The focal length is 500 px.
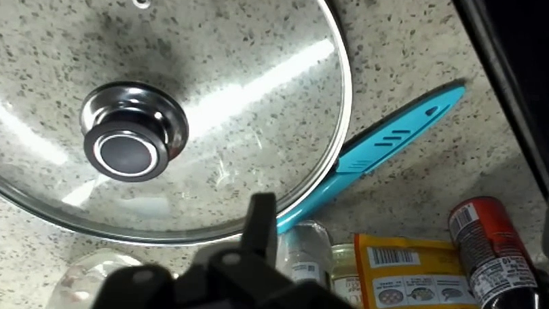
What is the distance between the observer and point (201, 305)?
4.44 inches

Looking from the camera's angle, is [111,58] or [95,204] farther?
[95,204]

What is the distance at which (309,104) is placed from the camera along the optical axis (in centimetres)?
33.5

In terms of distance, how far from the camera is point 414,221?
0.412 meters

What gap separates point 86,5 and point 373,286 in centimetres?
27.9

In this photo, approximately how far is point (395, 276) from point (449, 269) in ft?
0.155

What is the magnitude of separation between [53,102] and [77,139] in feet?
0.102

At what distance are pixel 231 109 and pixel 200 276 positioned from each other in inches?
8.97

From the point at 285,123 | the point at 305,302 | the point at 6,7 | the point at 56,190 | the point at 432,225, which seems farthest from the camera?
the point at 432,225

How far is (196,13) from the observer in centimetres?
29.4

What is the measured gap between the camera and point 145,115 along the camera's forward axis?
28.9 centimetres

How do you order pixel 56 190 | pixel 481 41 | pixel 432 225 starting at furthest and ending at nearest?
pixel 432 225 > pixel 56 190 > pixel 481 41

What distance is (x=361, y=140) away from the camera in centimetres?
34.7

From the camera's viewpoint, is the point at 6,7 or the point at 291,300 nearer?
the point at 291,300

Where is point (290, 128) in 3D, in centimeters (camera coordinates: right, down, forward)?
(1.2, -1.8, 34.7)

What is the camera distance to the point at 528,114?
0.275 meters

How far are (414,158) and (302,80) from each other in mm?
110

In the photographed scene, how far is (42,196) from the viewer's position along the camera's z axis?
15.18 inches

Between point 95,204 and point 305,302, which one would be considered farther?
point 95,204

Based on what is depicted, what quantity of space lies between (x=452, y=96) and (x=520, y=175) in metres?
0.110

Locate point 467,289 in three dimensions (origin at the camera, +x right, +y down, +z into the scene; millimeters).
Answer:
(154, 107, 381)

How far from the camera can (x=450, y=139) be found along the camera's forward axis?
1.166 feet

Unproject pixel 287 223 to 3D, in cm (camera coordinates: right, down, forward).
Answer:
(1.1, 5.5, 39.6)
